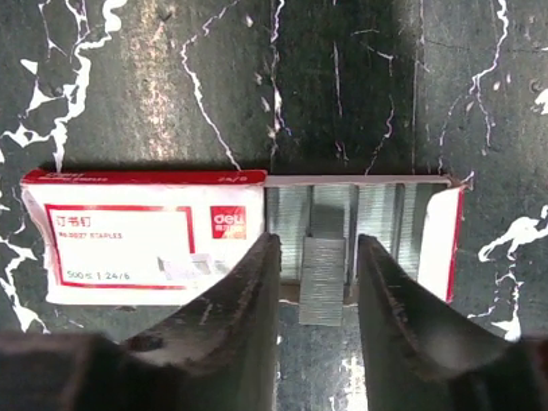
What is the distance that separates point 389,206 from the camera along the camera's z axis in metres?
0.151

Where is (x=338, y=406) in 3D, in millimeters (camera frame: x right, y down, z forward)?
(23, 71, 188)

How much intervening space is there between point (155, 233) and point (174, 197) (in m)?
0.013

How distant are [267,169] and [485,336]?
0.293 feet

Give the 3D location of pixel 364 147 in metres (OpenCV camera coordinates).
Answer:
(0.026, -0.017, 0.149)

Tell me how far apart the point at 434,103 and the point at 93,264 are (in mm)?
108

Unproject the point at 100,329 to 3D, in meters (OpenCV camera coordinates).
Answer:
(-0.057, 0.041, 0.184)

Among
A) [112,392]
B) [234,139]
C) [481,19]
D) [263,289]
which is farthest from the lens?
[234,139]

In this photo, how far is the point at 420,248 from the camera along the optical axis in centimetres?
15.6

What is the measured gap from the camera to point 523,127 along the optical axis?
142mm

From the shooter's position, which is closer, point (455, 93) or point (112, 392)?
point (112, 392)

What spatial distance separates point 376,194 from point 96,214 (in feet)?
0.260

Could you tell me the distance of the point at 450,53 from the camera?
136 millimetres

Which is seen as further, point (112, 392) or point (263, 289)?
point (263, 289)

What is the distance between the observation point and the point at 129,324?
18.1 centimetres

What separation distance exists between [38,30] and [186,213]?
0.063 meters

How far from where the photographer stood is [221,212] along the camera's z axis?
0.150 metres

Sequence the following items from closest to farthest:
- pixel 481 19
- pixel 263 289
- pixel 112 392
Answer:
pixel 112 392
pixel 263 289
pixel 481 19

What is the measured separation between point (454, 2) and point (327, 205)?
0.213ft

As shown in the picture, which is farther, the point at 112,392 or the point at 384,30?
the point at 384,30

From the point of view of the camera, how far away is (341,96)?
0.473ft

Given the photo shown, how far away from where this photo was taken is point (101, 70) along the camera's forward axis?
0.486ft

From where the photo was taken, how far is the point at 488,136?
0.144 meters
